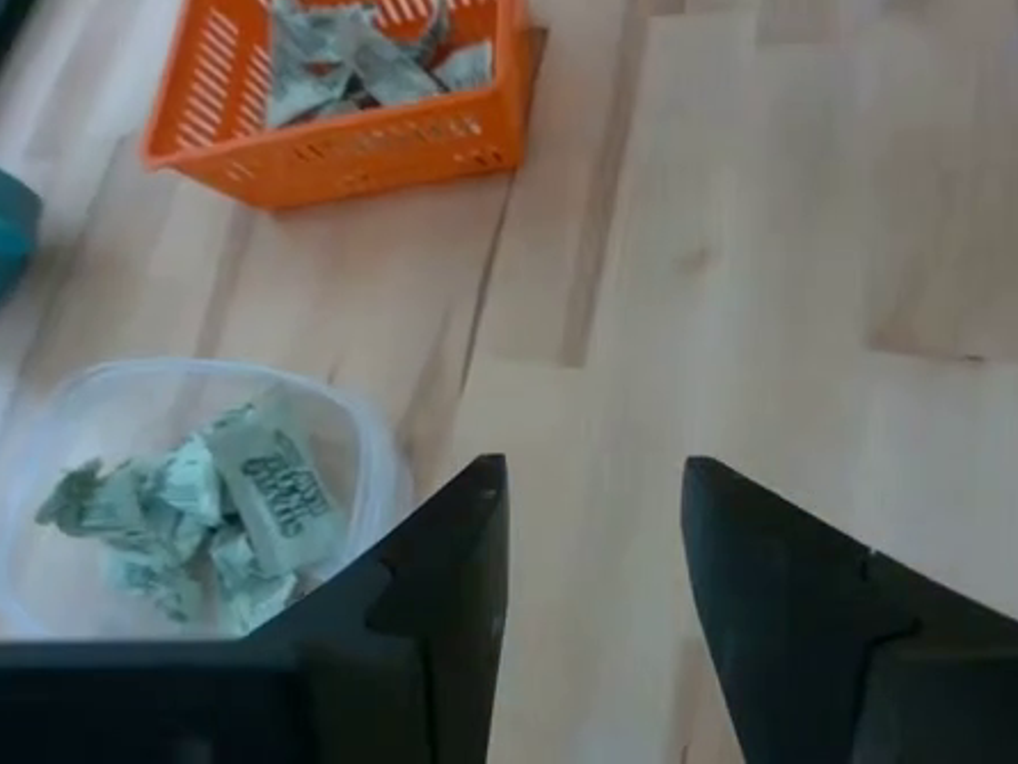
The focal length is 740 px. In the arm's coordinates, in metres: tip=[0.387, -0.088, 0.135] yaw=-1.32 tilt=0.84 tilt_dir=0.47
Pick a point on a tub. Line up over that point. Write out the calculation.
Tub: at (204, 511)
Going straight down, the gripper lands at: (668, 612)
Error right in the image ≈ -0.152 m
Error up in the image ≈ 0.036 m
Image right, in the arm's axes = (cos(yaw), sin(yaw)) = (cos(-1.32), sin(-1.32)) = (0.248, -0.969)
Image up, in the arm's axes = (-sin(yaw), cos(yaw)) = (0.969, 0.248)
Move = error right × image right + error up × image up = -0.152 × (0.248, -0.969) + 0.036 × (0.969, 0.248) = (-0.003, 0.156) m
Target = tip + move = (0.387, -0.088) + (-0.003, 0.156) = (0.384, 0.068) m
Length of the move = √((-0.003)² + 0.156²) = 0.156 m
Already lined up (within 0.02 m)? 0.156 ≥ 0.02, so no
